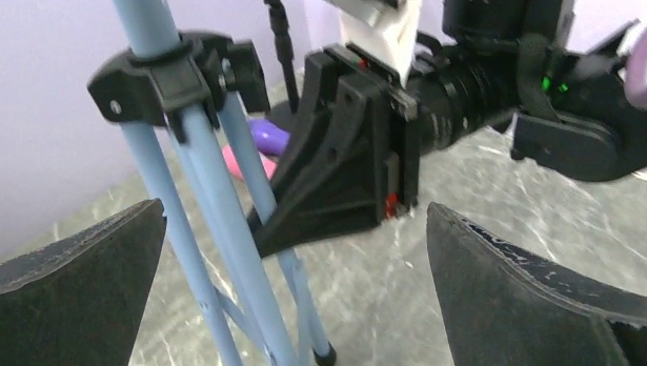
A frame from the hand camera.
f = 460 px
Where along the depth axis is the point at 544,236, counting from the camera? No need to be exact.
49 centimetres

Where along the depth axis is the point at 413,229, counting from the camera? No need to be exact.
52 centimetres

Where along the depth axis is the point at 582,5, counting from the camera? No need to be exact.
52 centimetres

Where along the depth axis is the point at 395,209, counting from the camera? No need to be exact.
28 centimetres

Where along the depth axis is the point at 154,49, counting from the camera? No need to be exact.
17 centimetres

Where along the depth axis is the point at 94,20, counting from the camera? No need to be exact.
56 centimetres

